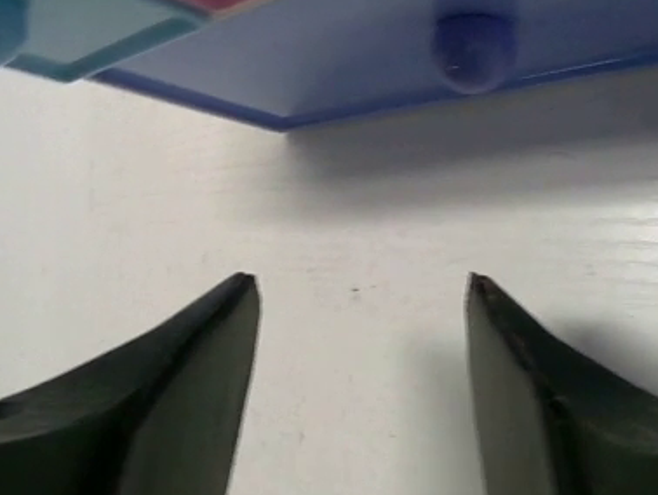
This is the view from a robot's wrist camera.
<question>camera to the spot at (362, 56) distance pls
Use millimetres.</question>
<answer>~175 millimetres</answer>
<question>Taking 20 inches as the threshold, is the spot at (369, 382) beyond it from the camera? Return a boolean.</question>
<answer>false</answer>
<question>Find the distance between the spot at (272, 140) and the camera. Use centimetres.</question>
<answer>~26.4 centimetres</answer>
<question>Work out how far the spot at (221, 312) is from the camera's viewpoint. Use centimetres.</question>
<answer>~12.5 centimetres</answer>
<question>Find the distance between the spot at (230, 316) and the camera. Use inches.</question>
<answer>~5.1 inches</answer>
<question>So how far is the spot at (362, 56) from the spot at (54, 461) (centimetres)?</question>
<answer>~13.4 centimetres</answer>
